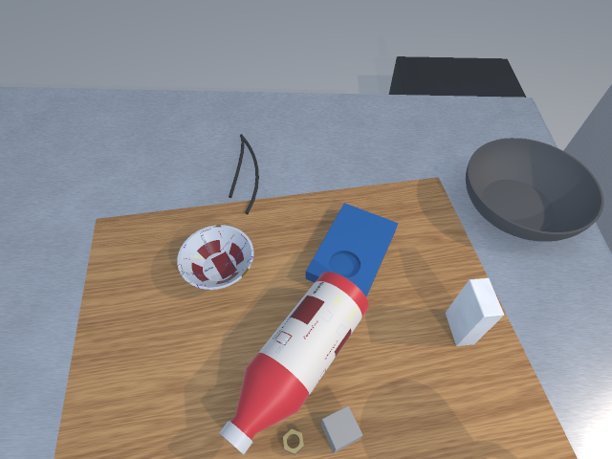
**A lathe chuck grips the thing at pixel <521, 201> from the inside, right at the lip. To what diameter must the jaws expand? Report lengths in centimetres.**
16.9

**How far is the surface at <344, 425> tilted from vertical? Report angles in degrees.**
90

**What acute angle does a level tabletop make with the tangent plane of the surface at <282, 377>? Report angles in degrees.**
14

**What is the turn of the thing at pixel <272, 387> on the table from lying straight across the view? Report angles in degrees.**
54

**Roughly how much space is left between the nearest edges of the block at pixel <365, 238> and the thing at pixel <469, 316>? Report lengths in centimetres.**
9.3

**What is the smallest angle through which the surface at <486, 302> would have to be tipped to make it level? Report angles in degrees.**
0

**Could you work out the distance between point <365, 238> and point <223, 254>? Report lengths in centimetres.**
18.8

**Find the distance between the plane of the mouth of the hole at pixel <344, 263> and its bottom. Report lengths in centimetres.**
0.7

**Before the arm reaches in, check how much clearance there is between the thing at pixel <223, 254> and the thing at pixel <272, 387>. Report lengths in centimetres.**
7.6

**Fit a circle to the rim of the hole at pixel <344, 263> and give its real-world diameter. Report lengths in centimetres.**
4.0

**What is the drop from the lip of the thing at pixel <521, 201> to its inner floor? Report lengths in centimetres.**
5.0

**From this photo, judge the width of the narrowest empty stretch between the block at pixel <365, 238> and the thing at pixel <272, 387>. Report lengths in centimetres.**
0.7

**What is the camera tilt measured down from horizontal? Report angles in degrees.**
54

